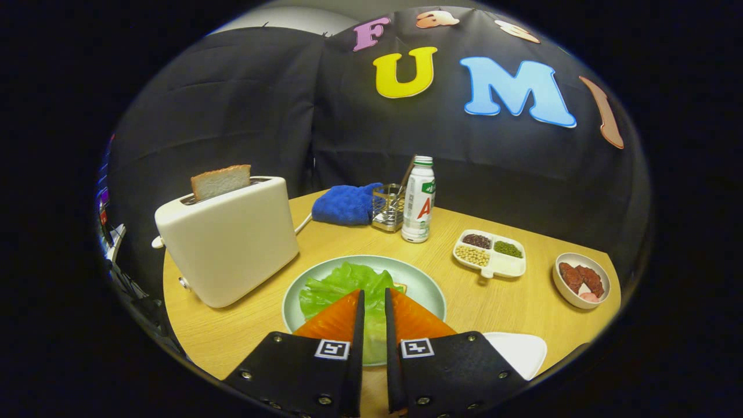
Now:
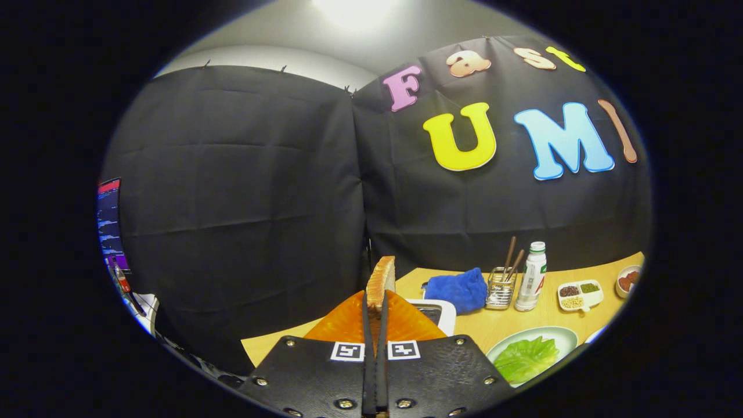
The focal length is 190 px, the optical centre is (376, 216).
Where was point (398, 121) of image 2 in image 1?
[355, 58]
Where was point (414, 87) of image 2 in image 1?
[378, 33]
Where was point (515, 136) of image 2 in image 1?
[456, 75]
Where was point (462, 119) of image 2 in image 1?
[408, 58]
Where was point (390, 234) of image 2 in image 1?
[328, 151]
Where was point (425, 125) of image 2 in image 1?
[374, 61]
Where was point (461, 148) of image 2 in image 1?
[399, 80]
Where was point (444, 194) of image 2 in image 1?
[375, 119]
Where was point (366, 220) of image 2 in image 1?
[312, 140]
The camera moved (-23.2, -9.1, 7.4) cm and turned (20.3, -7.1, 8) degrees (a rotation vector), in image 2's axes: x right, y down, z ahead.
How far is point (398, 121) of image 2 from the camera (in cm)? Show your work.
In image 1: (355, 58)
Lens distortion: too large to triangulate
Depth ≈ 84.4 cm
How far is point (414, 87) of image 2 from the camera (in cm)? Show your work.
In image 1: (378, 33)
Lens distortion: too large to triangulate
Depth ≈ 73.2 cm
